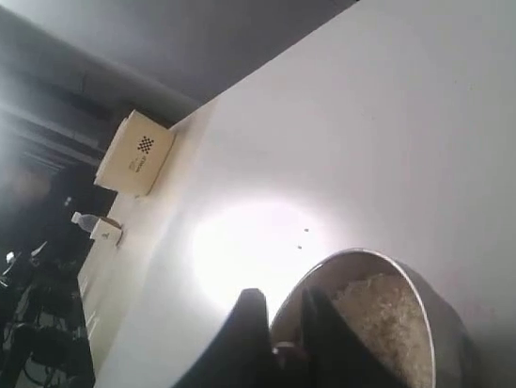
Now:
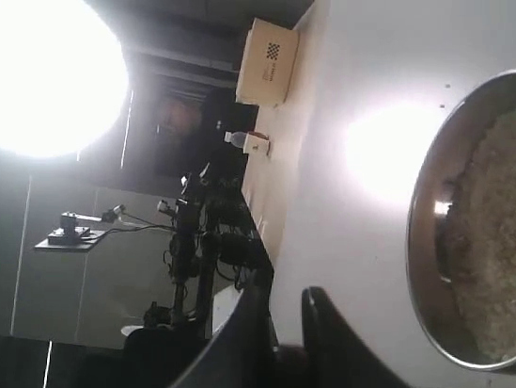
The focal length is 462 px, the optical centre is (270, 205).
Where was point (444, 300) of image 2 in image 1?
out of view
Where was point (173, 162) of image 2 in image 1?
[3, 230]
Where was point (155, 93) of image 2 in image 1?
[2, 152]
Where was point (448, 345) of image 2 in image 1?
out of view
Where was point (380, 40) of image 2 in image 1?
[250, 169]
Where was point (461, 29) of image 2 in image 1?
[322, 183]
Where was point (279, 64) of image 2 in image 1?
[149, 158]
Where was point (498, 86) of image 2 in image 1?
[354, 258]
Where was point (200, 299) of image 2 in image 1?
out of view
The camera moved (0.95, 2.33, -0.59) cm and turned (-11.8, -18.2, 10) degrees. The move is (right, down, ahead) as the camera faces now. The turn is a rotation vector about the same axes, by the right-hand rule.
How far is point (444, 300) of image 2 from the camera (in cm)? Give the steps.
Match in image 1: out of view, so can't triangulate
Depth ≈ 27.1 cm
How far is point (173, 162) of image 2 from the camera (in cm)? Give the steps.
Match in image 1: (3, 230)
Lens distortion: small
With the camera's turn undone = (3, 230) rotated by (11.8, 18.2, -10) degrees = (172, 166)
Shift in y = 166 − 162 = 4 px, too small to triangulate
Depth ≈ 401.9 cm
